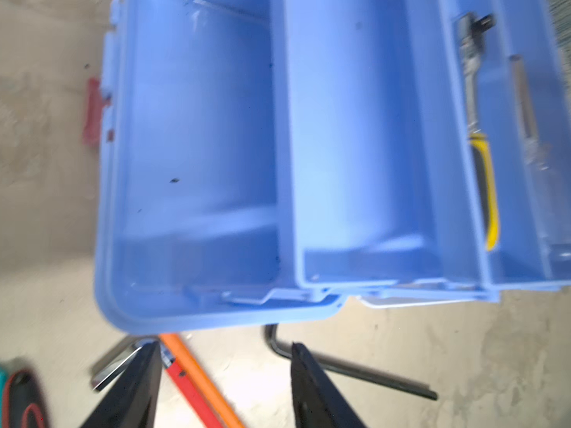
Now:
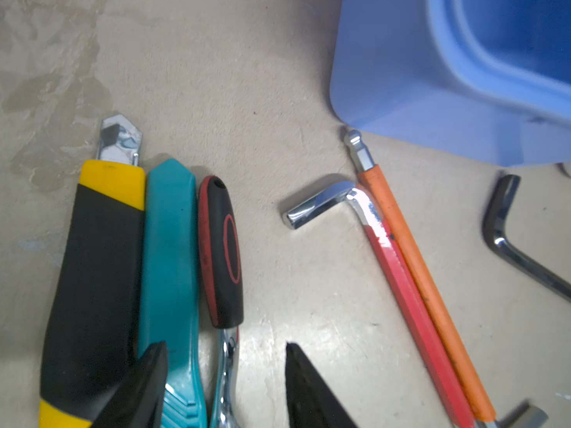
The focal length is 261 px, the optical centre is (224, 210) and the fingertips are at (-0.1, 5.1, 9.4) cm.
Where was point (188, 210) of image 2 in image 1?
out of view
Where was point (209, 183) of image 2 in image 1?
[12, 383]
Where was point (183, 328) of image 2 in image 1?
out of view
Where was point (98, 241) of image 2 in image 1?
out of view
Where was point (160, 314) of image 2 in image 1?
out of view
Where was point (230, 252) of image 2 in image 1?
out of view
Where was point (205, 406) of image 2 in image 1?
out of view
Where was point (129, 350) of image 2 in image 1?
out of view
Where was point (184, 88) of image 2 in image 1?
out of view
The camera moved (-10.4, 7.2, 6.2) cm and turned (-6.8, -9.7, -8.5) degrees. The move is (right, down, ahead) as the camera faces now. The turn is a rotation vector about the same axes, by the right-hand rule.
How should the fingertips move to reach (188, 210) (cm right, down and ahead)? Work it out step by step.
Match in image 1: out of view, so can't triangulate
Estimated depth ≈ 12.5 cm
Right of the camera = (x − centre x) × depth / focal length = (188 − 224) × 12.5 / 261 = -1.7 cm
Down from the camera = (y − centre y) × depth / focal length = (210 − 210) × 12.5 / 261 = 0.0 cm
Offset = (right, down, depth) − fingertips = (-1.7, 0.0, 12.5) − (-0.1, 5.1, 9.4) = (-1.6, -5.1, 3.1) cm
Between the fingers? no
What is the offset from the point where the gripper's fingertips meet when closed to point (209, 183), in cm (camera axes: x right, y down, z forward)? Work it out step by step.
Match in image 1: (12, 383)
Lens distortion: small
Corrected for the turn = (12, 383) rotated by (6.8, 9.7, 8.5) degrees = (70, 302)
Shift in x = 70 − 209 = -139 px
Pixels from centre = 70 − 224 = -154 px
Depth = (focal length × move right − pixels from centre × move ahead) / shift = (261 × (-10.4) − (-154) × 6.2) / (-139) = (-2714.4 − (-954.8)) / (-139) = -1759.6 / (-139) = 12.7 cm
Right of the camera = (x − centre x) × depth / focal length = (209 − 224) × 12.7 / 261 = -0.7 cm
Down from the camera = (y − centre y) × depth / focal length = (183 − 210) × 12.7 / 261 = -1.3 cm
Offset = (right, down, depth) − fingertips = (-0.7, -1.3, 12.7) − (-0.1, 5.1, 9.4) = (-0.6, -6.4, 3.3) cm
Between the fingers? no
